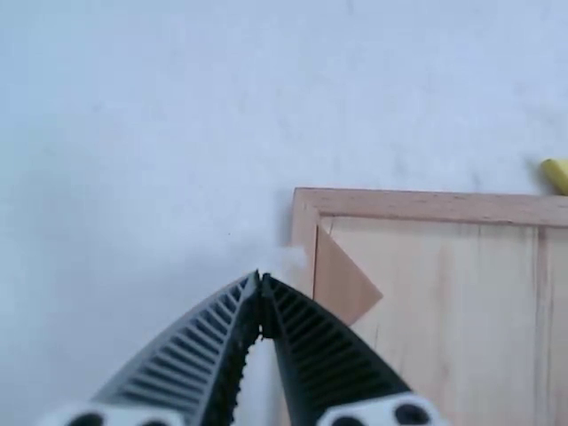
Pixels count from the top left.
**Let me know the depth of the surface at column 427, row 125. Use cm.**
approx. 16.2 cm

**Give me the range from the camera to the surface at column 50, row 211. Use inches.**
approx. 7.4 in

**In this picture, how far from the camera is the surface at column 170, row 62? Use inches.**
approx. 7.4 in

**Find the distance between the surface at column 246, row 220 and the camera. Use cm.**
approx. 16.9 cm

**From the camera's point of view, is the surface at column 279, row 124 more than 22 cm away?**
no

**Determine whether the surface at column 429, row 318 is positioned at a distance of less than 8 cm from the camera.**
no

